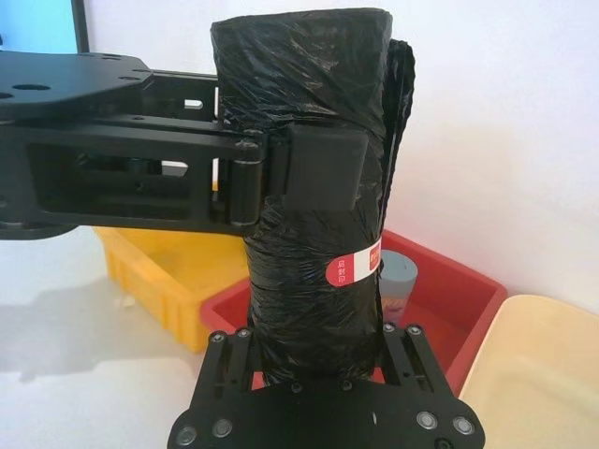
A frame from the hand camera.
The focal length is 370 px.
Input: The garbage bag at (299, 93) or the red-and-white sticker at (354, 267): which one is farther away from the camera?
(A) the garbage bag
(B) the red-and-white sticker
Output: (B)
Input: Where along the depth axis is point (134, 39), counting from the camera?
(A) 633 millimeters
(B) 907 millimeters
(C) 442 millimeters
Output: (A)
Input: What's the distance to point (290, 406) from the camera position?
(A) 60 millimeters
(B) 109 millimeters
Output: (B)
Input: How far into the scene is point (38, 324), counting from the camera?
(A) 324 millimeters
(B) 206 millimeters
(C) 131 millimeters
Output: (A)
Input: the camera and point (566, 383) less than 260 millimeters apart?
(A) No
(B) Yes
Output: (A)
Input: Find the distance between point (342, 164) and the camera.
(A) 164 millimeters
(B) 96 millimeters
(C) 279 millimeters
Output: (B)
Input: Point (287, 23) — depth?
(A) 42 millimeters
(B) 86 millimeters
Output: (B)
